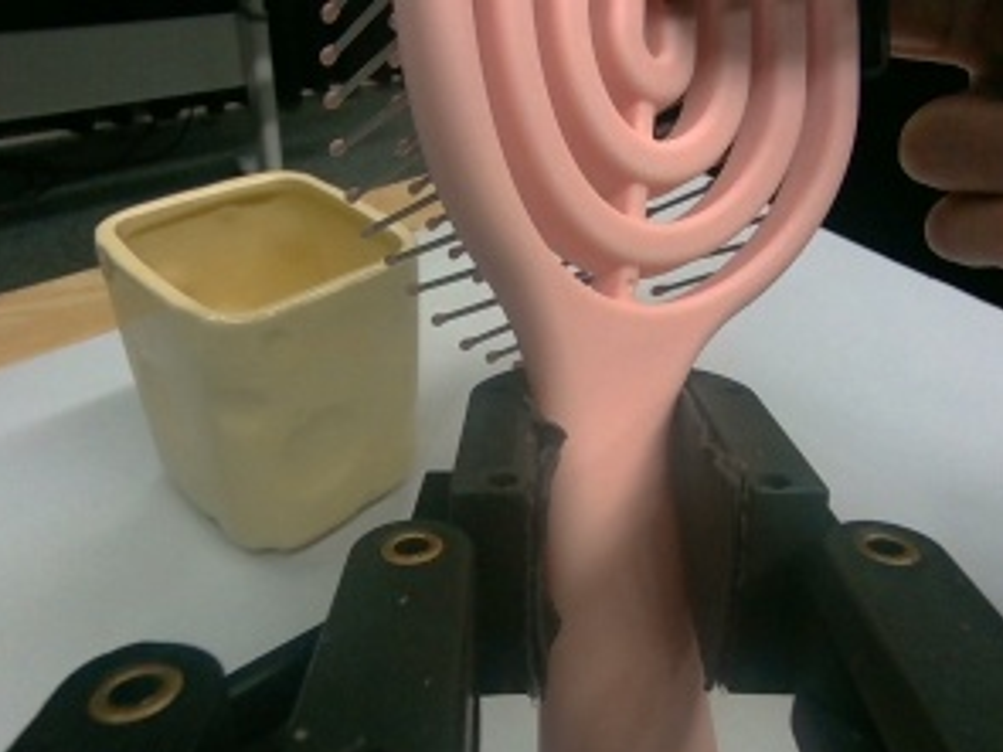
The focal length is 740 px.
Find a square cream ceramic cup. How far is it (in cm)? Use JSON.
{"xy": [280, 437], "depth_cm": 23.5}
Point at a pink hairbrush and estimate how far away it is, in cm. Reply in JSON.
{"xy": [620, 66], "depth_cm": 8.6}
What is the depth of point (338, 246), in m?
0.28
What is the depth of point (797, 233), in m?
0.10
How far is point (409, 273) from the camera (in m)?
0.24
